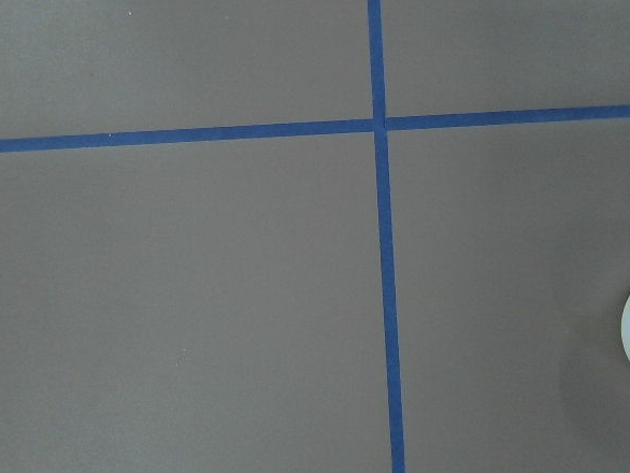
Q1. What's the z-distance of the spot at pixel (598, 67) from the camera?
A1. 37.2 centimetres

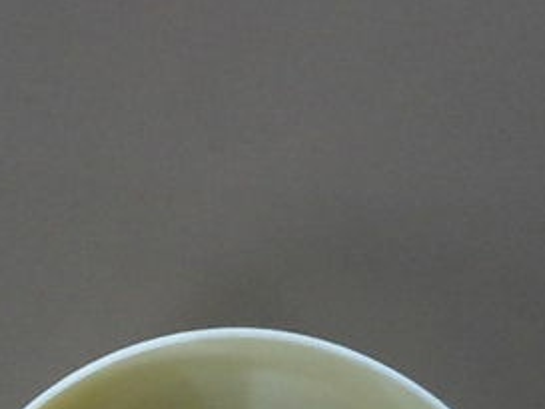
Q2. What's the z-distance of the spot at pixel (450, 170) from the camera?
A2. 22.9 centimetres

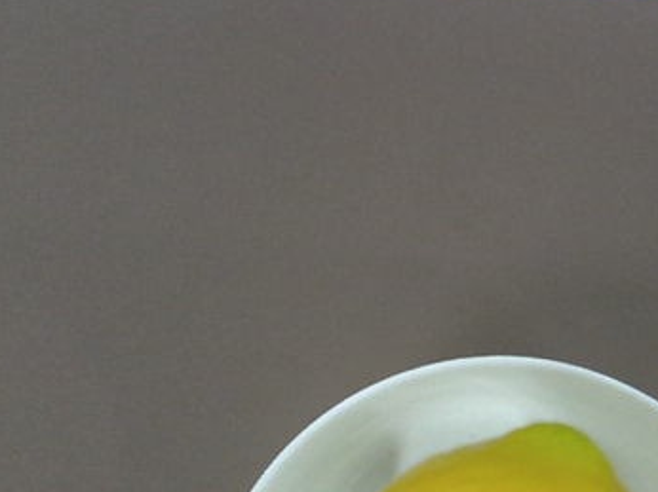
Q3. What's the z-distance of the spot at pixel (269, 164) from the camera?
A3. 23.5 centimetres

